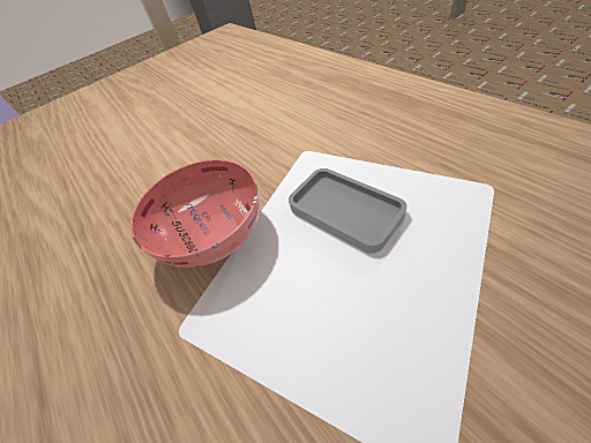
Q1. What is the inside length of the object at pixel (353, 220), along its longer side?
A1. 134 millimeters

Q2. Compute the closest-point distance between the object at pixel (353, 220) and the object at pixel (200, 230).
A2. 45 millimeters

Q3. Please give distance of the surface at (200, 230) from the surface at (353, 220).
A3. 218 millimeters

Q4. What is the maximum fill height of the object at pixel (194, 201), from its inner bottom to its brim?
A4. 65 millimeters

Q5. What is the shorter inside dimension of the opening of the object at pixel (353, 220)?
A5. 74 millimeters

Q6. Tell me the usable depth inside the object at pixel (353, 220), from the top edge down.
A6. 11 millimeters

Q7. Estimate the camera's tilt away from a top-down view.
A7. 40 deg

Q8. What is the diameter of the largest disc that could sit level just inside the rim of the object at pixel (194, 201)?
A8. 157 millimeters

